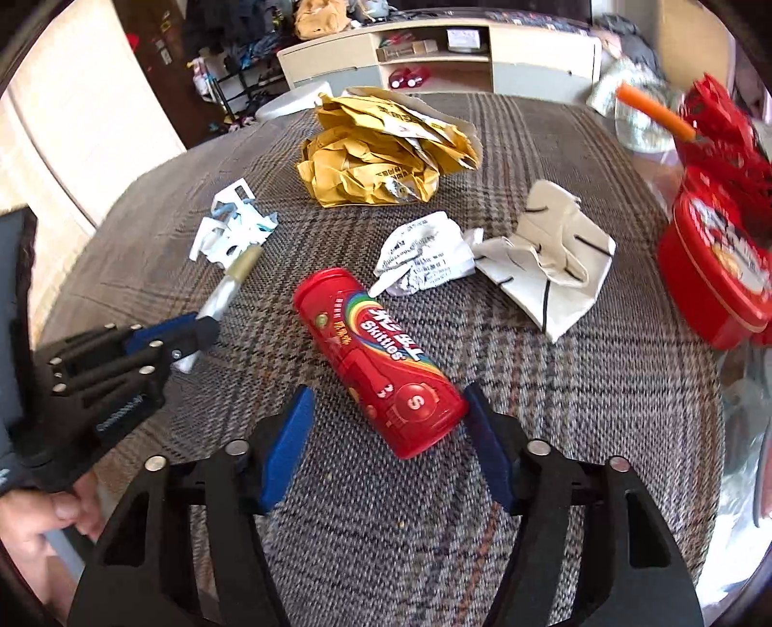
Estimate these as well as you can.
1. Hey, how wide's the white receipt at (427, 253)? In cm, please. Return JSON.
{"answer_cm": 4.5}
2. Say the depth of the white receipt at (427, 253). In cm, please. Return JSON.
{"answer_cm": 13.3}
